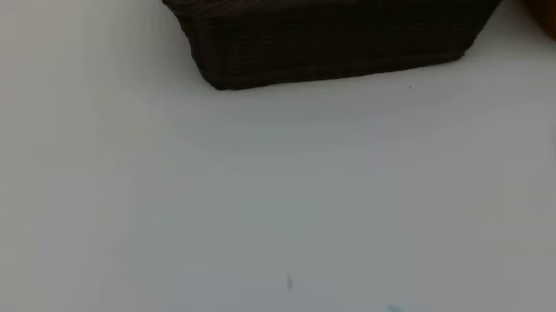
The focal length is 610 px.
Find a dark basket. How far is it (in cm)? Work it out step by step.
Location: (332, 37)
Endpoints: (185, 35), (477, 35)
Apparent size = 477 - 185 = 292 px
Actual size: about 21.8 cm
Distance from the camera = focal length * actual size / apparent size = 610 * 21.8 / 292 = 45.5 cm
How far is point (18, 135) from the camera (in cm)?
46.1
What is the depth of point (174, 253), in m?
0.401
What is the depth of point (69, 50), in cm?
51.7
